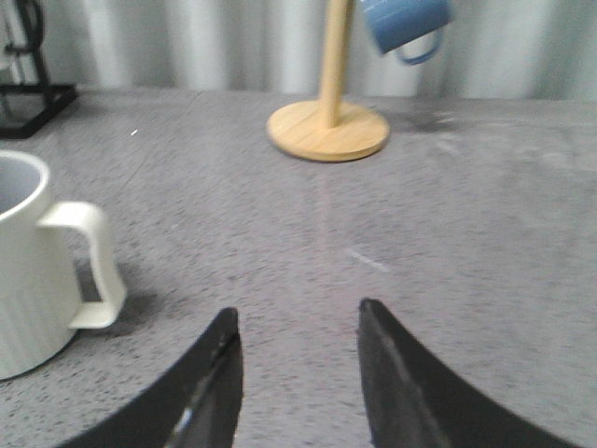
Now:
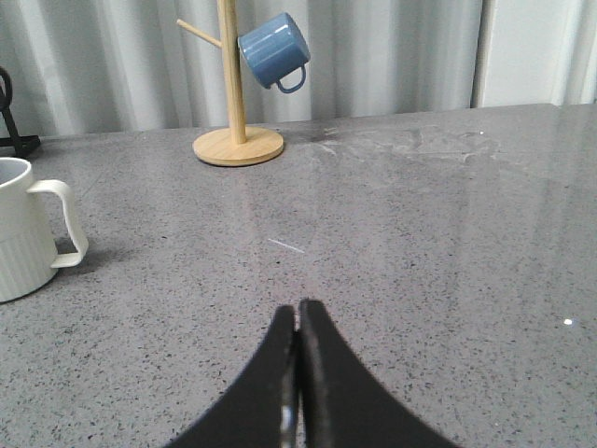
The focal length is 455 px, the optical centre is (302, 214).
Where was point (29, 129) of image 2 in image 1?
[65, 73]
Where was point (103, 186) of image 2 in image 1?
[151, 171]
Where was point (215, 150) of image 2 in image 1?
[297, 134]
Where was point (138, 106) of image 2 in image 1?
[199, 57]
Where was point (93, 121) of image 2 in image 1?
[143, 71]
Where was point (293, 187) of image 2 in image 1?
[408, 208]
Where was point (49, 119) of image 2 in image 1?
[92, 63]
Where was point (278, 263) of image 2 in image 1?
hidden
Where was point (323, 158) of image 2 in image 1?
[442, 161]
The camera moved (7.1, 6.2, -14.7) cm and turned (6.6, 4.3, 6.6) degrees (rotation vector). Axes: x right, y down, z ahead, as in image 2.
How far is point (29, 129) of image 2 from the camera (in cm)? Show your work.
Match in image 1: (65, 73)
Lens distortion: small
Without the rotation = (65, 73) rotated by (-6.6, -4.3, -6.6) degrees = (14, 154)
Parallax in y = 154 − 129 = 25 px
Pixels from centre = 154 − 214 = -60 px
Depth = (focal length × move down − pixels from centre × move ahead) / parallax = (455 × 6.2 − (-60) × (-14.7)) / 25 = (2821 − 882) / 25 = 1939 / 25 = 77.6 cm
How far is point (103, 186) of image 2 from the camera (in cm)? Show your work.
Match in image 1: (151, 171)
Lens distortion: small
Without the rotation = (151, 171) rotated by (-6.6, -4.3, -6.6) degrees = (111, 243)
Parallax in y = 243 − 186 = 57 px
Pixels from centre = 243 − 214 = 29 px
Depth = (focal length × move down − pixels from centre × move ahead) / parallax = (455 × 6.2 − 29 × (-14.7)) / 57 = (2821 − (-426.3)) / 57 = 3247.3 / 57 = 57.0 cm
